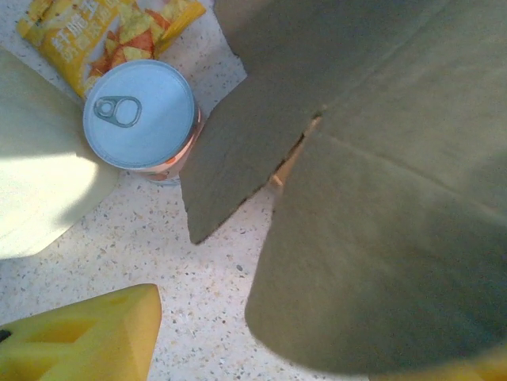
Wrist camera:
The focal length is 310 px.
How far should the hand move laterally to line up with the yellow snack bag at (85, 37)?
1. right: 14.5 centimetres 2. left: 14.5 centimetres
Answer: 2. left: 14.5 centimetres
how far forward along the approach axis is the can relative to the finger tips
1. 22.7 centimetres 2. 7.6 centimetres 3. 4.4 centimetres 4. 13.1 centimetres
Answer: 4. 13.1 centimetres
Which way should you move, and how far in each direction, so you point directly at the can?
1. right: 7.7 centimetres, then up: 2.4 centimetres 2. right: 7.7 centimetres, then down: 2.4 centimetres 3. left: 7.7 centimetres, then down: 2.4 centimetres 4. left: 7.7 centimetres, then up: 2.4 centimetres
Answer: 4. left: 7.7 centimetres, then up: 2.4 centimetres
How much more forward travel do the fingers need to be level with the yellow snack bag?
1. 21.4 centimetres 2. 58.4 centimetres 3. 35.3 centimetres
Answer: 1. 21.4 centimetres
